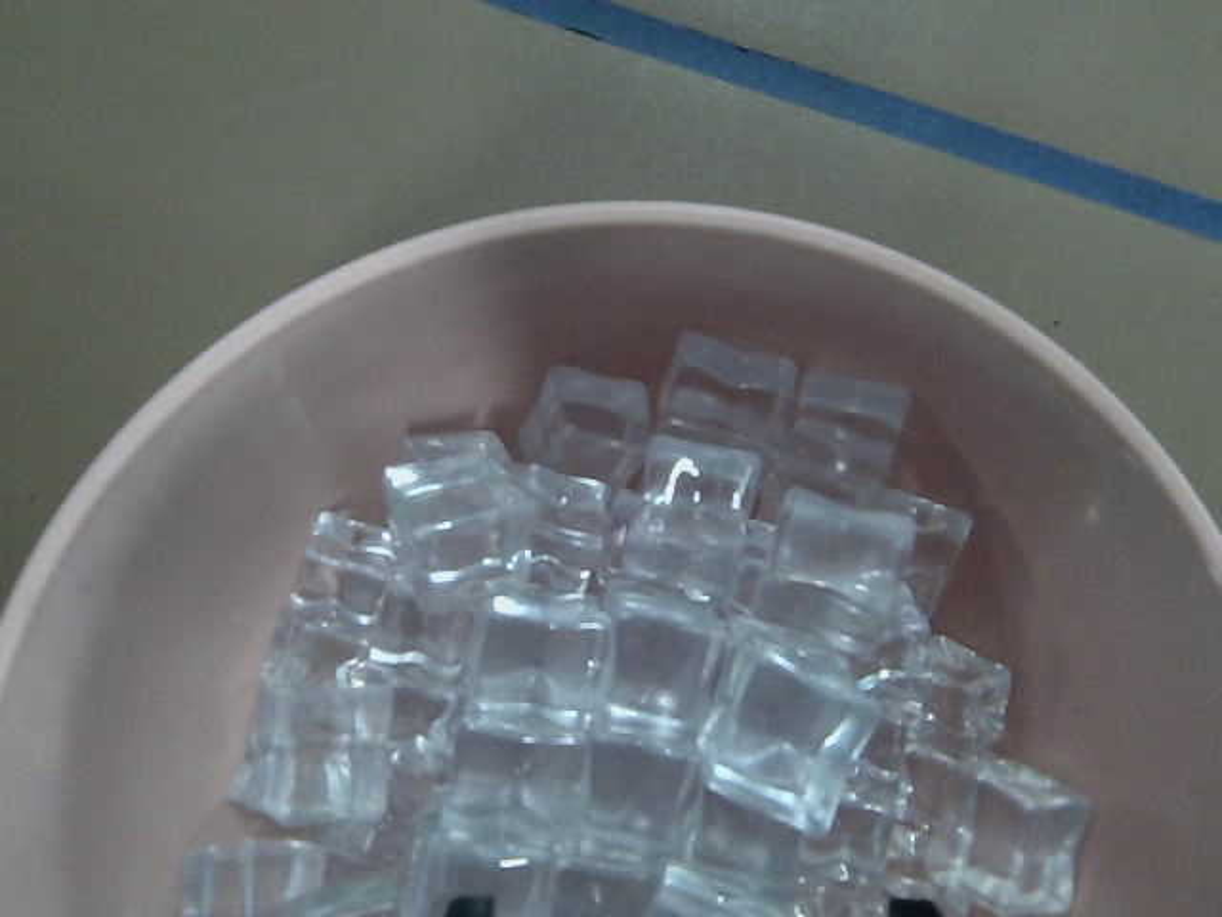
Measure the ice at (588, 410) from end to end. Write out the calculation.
Real size ~ 2.1 cm
Edge pixels: (575, 474), (596, 375)
Size in the image = sqrt((596 - 575)**2 + (474 - 375)**2) = 101 px
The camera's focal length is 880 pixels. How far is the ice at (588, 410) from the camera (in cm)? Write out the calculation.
Distance = focal length * real size / size in the image = 880 * 2.1 / 101 = 18.3 cm
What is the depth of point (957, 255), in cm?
23.0
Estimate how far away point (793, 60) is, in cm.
22.9
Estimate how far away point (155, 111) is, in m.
0.225
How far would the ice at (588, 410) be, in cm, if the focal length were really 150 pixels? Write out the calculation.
Distance = focal length * real size / size in the image = 150 * 2.1 / 101 = 3.1 cm
